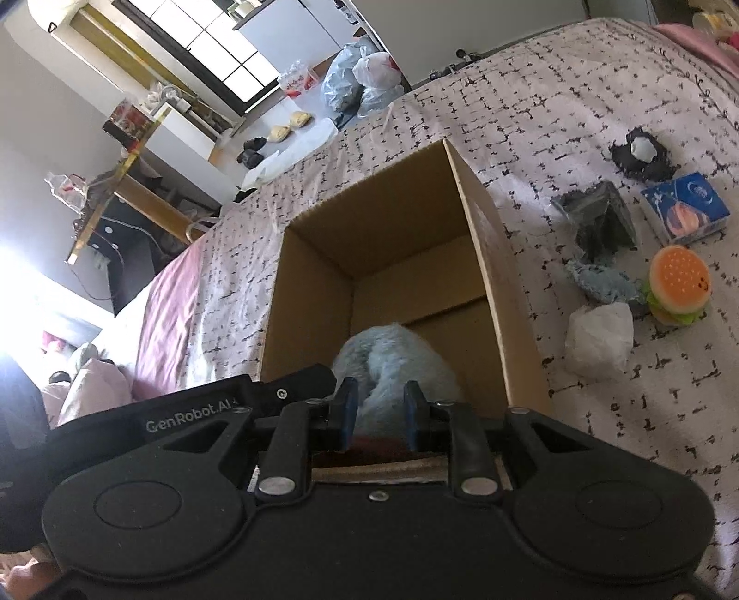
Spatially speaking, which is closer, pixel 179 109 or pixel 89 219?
pixel 89 219

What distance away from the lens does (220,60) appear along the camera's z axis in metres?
2.23

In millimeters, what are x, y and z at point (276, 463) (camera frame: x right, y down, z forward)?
(-21, 32, 63)

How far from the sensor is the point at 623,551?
3.2 centimetres

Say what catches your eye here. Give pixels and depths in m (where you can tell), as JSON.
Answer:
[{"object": "light blue fluffy plush", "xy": [393, 356]}, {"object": "burger plush", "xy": [677, 286]}, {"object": "open cardboard box", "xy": [490, 259], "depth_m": 0.161}, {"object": "blue packet", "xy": [684, 213]}]

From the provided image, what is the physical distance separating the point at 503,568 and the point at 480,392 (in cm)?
19.2

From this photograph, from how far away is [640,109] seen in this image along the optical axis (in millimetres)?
235

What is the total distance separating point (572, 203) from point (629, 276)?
0.07 m

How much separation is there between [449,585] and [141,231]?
58.52 inches

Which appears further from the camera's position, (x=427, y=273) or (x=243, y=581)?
(x=427, y=273)

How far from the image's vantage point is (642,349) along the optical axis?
0.17 meters

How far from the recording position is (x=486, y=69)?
15.24 inches

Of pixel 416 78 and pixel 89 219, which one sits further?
pixel 416 78

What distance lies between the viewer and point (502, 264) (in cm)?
18.7

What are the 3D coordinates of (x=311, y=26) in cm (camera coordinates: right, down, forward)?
(-48.1, -195.4, 179.2)

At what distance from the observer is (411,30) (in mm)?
1033

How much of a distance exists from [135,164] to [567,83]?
157.0 cm

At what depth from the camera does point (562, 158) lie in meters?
0.28
